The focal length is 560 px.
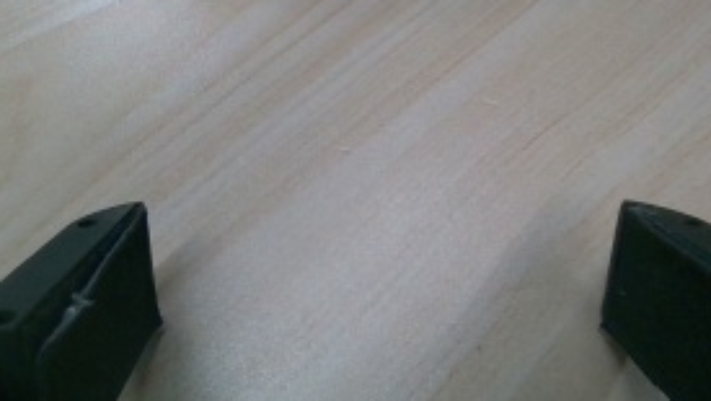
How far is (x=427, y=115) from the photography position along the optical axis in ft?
0.470

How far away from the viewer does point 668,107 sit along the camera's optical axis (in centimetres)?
14.8

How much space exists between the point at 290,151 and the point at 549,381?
76 mm

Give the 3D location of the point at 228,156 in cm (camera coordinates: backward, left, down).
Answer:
(-13.5, 3.1, -1.1)

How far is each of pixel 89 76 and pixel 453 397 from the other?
0.120m

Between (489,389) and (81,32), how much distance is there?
5.47 inches

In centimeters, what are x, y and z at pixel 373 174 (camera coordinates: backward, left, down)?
(-13.5, -0.4, -0.6)

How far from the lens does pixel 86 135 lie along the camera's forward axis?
13.6 cm

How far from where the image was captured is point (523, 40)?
0.513ft

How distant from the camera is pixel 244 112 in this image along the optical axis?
0.463ft

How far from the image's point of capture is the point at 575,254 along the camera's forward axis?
12.8 centimetres

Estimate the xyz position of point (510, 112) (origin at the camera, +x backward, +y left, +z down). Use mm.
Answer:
(-145, -39, -22)

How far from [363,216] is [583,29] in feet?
0.281

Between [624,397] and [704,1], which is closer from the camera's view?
[624,397]

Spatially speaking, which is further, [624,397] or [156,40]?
[156,40]

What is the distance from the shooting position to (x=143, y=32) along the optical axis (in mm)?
152

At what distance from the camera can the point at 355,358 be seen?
115 millimetres

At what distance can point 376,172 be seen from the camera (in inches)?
5.31

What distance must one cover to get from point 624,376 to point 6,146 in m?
0.151

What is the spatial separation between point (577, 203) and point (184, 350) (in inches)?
3.72
